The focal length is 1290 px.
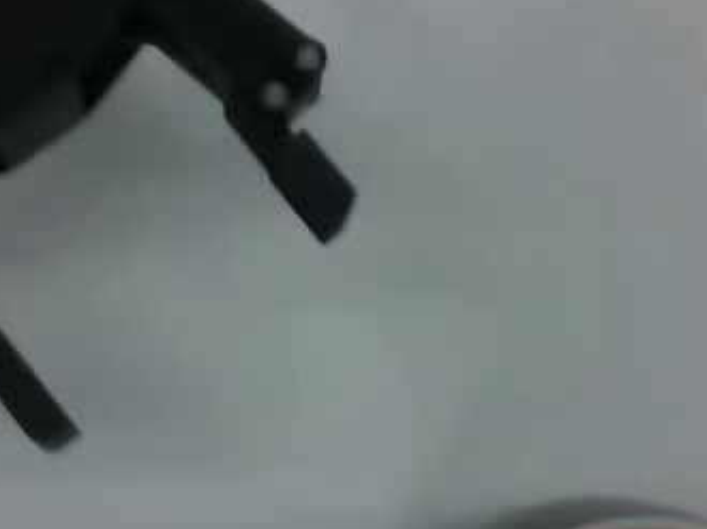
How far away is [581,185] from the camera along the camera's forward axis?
1.121 feet

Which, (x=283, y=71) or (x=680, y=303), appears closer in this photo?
(x=283, y=71)

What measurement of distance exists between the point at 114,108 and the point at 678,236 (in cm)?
15.1

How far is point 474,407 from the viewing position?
32.7 cm

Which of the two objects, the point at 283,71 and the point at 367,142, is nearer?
the point at 283,71

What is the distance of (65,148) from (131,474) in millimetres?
88

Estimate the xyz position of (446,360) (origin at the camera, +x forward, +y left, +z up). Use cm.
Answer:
(33.0, -2.4, -2.5)

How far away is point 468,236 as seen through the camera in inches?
13.30

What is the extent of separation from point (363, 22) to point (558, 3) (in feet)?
0.173

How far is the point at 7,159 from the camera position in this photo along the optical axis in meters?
0.242

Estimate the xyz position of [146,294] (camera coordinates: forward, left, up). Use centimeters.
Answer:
(33.3, 5.3, -0.8)

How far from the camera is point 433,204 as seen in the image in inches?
13.38

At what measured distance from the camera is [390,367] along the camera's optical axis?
0.329 m

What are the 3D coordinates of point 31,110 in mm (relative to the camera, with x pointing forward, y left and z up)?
(232, 58, 28)

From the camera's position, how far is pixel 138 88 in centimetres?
34.5

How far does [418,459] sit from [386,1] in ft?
0.409

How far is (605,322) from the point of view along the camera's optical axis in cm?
33.3

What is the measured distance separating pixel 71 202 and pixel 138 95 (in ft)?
0.111

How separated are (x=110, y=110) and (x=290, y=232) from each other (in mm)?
58

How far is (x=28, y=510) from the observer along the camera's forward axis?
319mm
